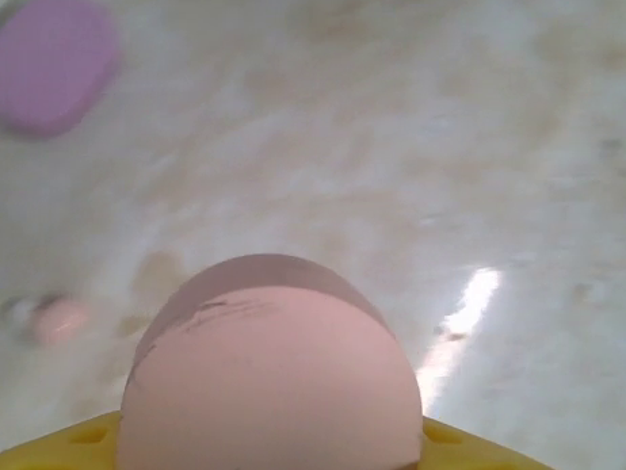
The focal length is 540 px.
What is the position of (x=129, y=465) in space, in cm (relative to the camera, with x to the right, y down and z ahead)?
(-2.3, 2.9, 6.5)

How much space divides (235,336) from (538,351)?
0.783 ft

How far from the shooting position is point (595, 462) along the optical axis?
266 mm

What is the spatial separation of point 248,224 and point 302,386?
171mm

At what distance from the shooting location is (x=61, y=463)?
0.066 metres

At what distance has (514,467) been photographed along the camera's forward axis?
0.072 metres

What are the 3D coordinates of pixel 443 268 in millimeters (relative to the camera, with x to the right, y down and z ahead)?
(61, 16, 259)

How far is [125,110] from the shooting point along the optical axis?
22.6cm

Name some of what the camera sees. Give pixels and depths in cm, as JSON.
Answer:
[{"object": "pink earbud", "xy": [56, 317], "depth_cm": 19.1}, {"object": "salmon-pink case", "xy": [268, 421], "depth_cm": 6.5}, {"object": "purple case", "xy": [46, 62], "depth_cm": 19.6}]

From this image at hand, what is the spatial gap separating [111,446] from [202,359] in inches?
0.85

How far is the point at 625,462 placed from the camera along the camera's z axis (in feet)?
0.890

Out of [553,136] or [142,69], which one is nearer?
[142,69]

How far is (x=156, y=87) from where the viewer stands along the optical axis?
0.232m

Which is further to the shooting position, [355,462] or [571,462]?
[571,462]

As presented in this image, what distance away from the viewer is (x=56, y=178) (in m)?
0.212

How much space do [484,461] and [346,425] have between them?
0.020 meters

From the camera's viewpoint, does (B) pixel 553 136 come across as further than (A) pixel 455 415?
Yes

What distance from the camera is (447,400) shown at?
248 millimetres
